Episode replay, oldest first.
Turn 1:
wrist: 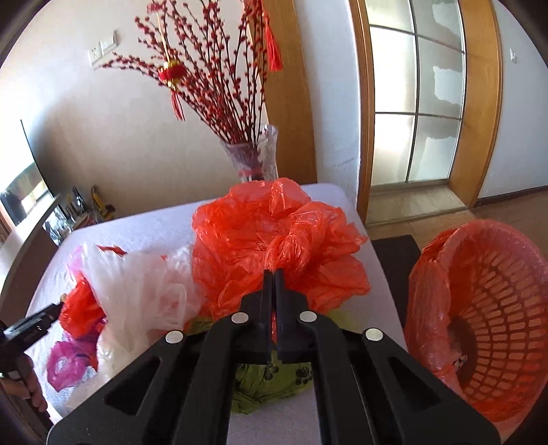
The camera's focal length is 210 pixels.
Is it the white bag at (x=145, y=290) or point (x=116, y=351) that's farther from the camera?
the white bag at (x=145, y=290)

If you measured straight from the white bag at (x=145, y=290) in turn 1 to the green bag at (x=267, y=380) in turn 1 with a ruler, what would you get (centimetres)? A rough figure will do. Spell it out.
eleven centimetres

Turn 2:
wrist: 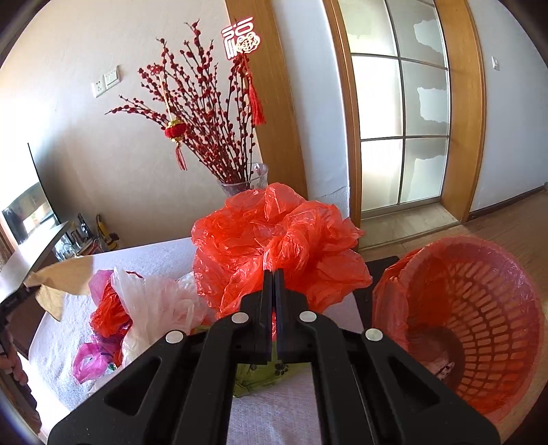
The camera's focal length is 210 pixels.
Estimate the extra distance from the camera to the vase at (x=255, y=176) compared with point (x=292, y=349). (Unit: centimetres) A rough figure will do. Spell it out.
forty-six centimetres

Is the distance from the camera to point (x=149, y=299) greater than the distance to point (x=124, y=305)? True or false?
true

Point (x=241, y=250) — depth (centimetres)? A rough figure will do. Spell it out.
seventeen centimetres

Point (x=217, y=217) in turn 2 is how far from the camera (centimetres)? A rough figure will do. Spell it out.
nineteen centimetres

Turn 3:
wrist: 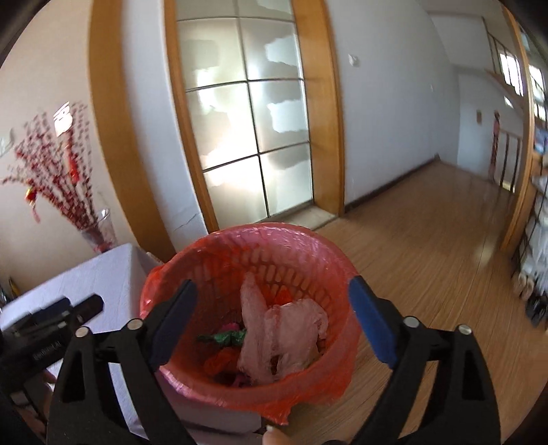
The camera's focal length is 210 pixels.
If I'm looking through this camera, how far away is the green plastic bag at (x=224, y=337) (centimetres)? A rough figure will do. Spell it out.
thirty-one centimetres

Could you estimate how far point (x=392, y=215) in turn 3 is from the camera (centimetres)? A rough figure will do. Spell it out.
one hundred fifty-eight centimetres

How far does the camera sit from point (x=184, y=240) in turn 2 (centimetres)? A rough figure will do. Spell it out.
forty centimetres

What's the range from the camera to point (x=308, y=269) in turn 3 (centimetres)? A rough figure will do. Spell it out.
thirty-five centimetres

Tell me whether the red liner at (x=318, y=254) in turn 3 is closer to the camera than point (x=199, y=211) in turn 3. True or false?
true

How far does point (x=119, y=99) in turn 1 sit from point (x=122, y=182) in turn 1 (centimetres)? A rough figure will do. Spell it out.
forty-three centimetres

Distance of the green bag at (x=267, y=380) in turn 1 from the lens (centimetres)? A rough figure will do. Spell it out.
twelve centimetres

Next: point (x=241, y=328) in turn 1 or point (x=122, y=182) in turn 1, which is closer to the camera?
point (x=241, y=328) in turn 1

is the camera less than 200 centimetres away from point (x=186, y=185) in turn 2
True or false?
true

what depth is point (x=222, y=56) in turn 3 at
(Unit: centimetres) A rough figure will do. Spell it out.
ninety-six centimetres

